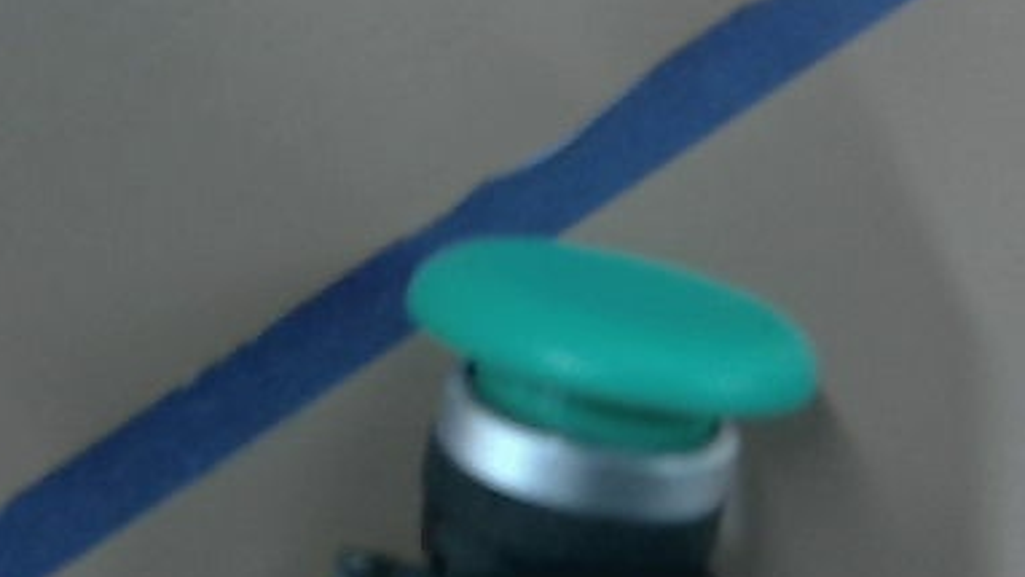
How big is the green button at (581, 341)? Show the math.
Physical span: about 3.7 cm
Edges: (410, 298), (808, 398)
Apparent span = sqrt((808 - 410)^2 + (398 - 298)^2) = 410 px
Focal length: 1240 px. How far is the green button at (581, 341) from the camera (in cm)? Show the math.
Distance from the camera = focal length * physical span / apparent span = 1240 * 3.7 / 410 = 11.2 cm
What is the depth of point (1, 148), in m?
0.131
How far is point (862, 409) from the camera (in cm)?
14.5
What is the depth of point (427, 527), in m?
0.120
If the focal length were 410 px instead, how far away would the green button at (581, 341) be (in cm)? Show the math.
Distance from the camera = focal length * physical span / apparent span = 410 * 3.7 / 410 = 3.7 cm
